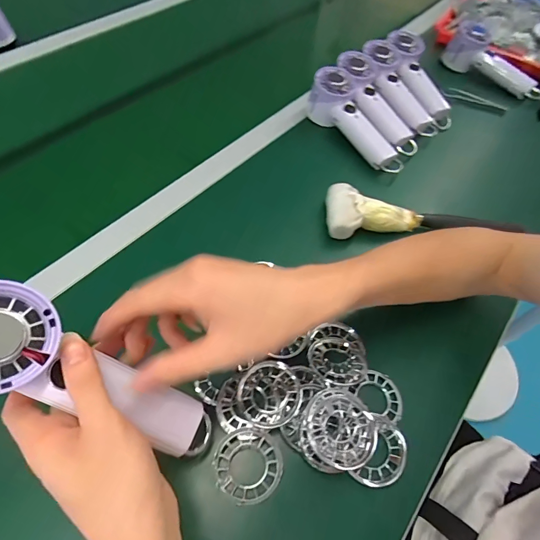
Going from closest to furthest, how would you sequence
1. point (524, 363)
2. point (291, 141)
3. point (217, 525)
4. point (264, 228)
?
point (217, 525)
point (291, 141)
point (264, 228)
point (524, 363)

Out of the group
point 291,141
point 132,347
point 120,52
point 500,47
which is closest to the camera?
point 132,347

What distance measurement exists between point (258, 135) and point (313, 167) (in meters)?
0.101

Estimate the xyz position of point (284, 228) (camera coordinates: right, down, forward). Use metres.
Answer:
(0.026, -0.073, 0.643)

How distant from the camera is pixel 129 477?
0.660ft

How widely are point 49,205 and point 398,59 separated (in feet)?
2.242

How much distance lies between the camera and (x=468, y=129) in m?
0.633

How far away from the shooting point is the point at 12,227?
67.7 centimetres

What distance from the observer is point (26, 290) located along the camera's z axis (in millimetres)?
215

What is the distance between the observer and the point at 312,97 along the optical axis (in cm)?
55.1

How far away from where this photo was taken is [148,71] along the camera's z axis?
1.596 meters

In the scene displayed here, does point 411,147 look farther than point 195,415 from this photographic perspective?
Yes

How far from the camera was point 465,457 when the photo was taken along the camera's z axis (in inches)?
16.71

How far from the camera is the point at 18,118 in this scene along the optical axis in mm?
625

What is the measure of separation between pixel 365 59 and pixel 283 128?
0.166m

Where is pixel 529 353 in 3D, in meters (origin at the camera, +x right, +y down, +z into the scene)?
(0.705, 0.226, 0.978)

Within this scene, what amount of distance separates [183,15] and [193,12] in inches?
2.00

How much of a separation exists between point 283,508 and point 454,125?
2.090 ft

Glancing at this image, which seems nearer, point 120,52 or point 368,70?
point 368,70

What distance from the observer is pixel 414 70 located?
620mm

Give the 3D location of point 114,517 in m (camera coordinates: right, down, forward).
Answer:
(-0.084, 0.133, 0.193)

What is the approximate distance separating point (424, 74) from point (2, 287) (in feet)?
2.275

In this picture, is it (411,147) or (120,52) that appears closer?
(411,147)
